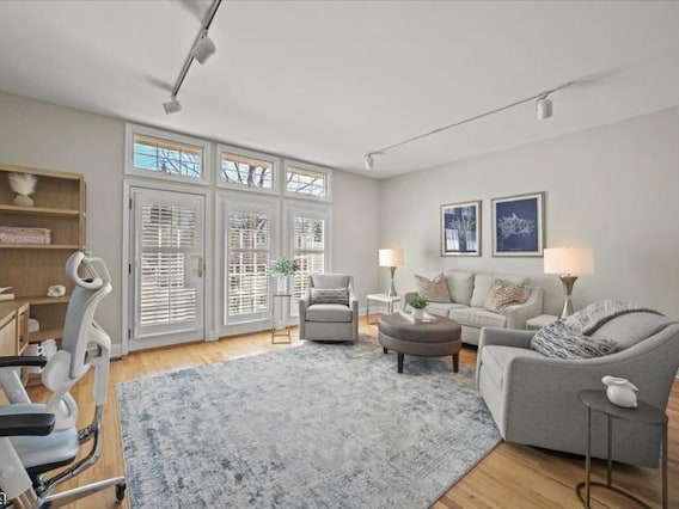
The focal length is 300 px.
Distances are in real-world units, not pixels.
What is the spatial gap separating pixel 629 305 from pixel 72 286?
493 centimetres

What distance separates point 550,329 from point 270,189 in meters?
3.92

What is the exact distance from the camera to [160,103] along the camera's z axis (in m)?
3.07

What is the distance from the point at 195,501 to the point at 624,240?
184 inches

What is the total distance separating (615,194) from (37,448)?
5.21 metres

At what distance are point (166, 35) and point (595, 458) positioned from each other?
3.94 metres

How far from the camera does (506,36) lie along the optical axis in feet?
7.32

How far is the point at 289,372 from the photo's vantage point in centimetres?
310

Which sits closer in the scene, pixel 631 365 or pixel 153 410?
pixel 631 365

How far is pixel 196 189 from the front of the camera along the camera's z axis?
3979 mm

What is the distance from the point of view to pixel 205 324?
406 cm

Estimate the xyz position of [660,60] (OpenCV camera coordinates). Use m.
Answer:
(2.51, -1.53, 2.54)

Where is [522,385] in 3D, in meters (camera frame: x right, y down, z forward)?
(1.11, 0.80, 1.93)

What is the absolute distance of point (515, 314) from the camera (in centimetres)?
370

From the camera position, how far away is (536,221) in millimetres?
4284

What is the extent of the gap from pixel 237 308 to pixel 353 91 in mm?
3218

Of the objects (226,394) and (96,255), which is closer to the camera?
(226,394)

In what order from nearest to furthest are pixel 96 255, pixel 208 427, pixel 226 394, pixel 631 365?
pixel 631 365, pixel 208 427, pixel 226 394, pixel 96 255

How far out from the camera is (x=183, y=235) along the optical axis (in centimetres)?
387

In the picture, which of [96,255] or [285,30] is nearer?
[285,30]

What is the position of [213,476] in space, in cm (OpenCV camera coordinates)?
(-70, 122, 165)

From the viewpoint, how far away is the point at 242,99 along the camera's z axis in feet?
9.95

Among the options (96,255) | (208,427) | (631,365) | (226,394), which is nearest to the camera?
(631,365)
